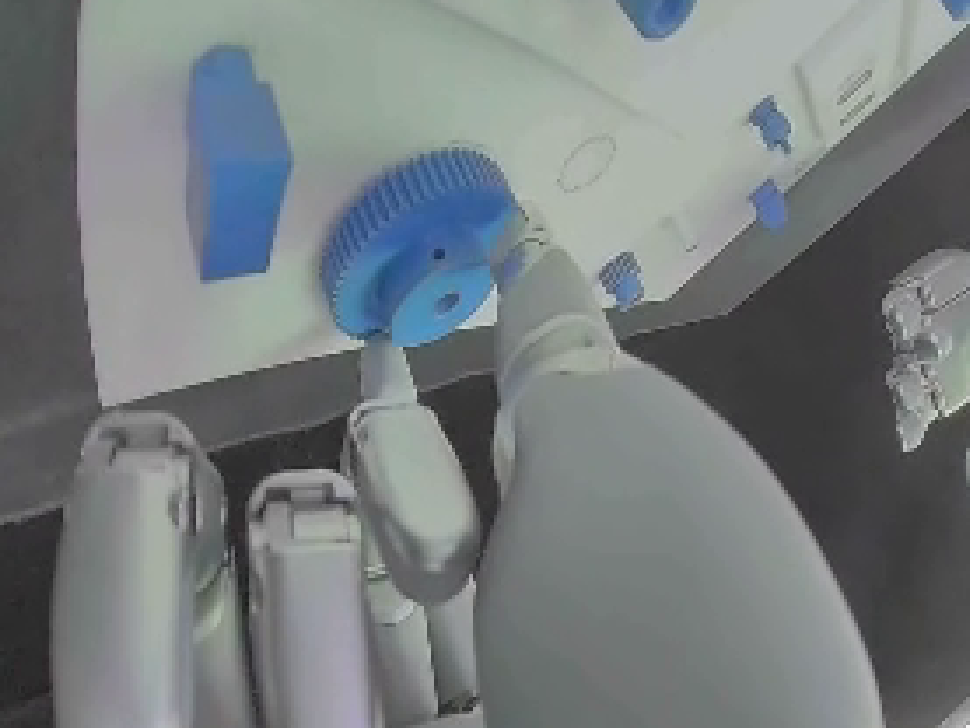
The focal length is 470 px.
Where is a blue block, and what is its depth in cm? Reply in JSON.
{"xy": [232, 162], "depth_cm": 5.2}
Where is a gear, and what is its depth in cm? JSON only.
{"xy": [418, 243], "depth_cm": 11.4}
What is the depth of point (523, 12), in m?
0.07
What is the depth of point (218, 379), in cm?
14.0
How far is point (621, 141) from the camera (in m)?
0.15
